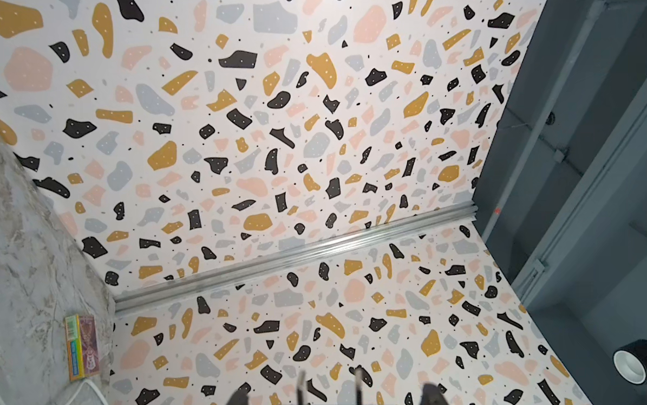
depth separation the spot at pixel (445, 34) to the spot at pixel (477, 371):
120 millimetres
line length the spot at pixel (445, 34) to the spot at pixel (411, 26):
82 millimetres
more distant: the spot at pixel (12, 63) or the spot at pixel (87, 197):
The spot at pixel (87, 197)
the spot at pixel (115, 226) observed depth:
700 millimetres
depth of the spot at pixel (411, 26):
648 millimetres
